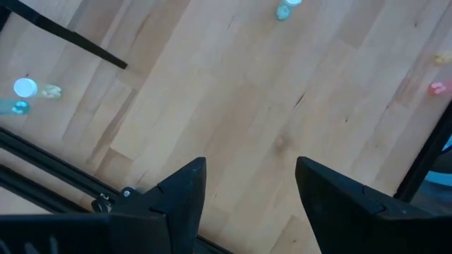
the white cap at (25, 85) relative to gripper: left 29.0cm / up 0.6cm / forward 21.6cm
